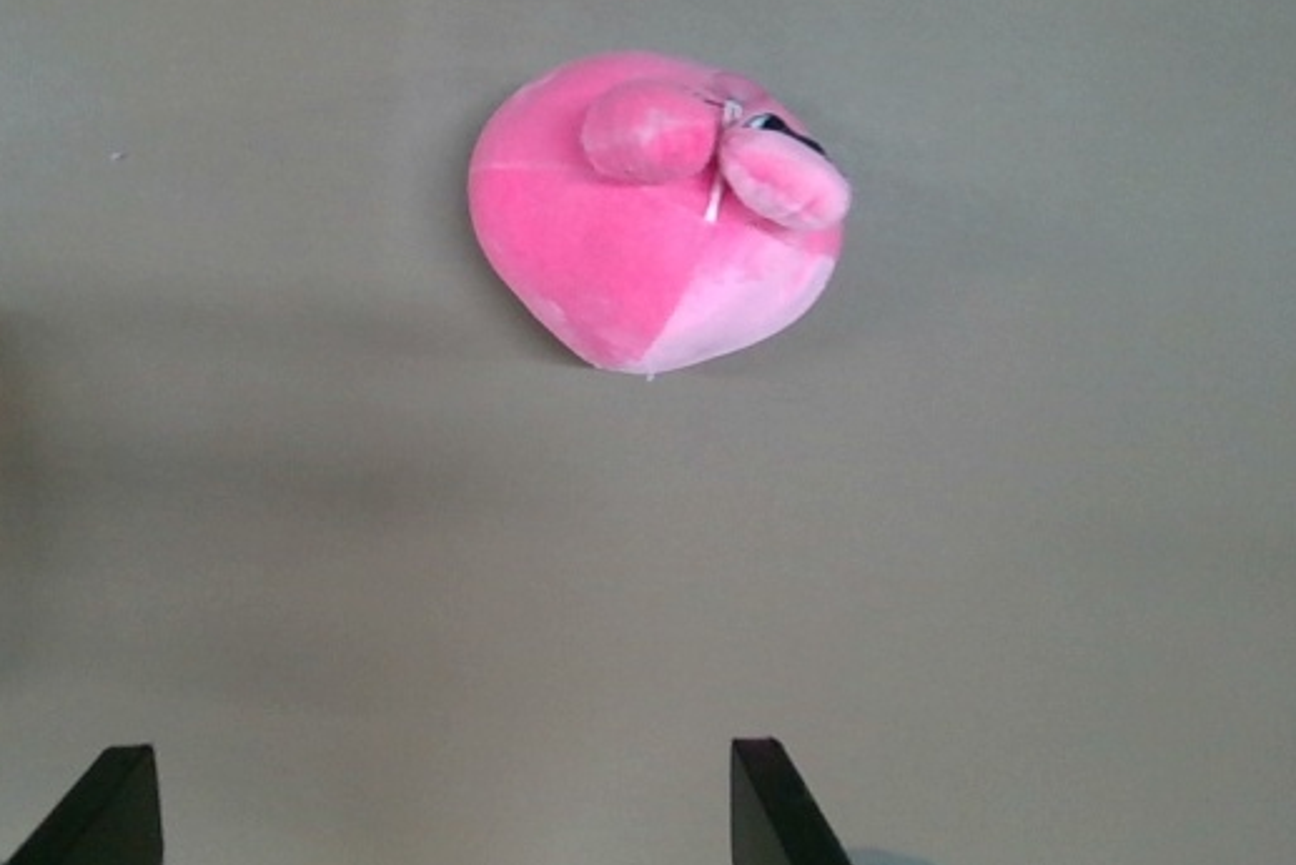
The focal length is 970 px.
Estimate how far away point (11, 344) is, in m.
0.580
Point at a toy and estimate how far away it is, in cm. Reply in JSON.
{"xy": [658, 206], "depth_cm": 41.4}
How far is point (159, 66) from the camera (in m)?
0.545
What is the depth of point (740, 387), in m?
0.570
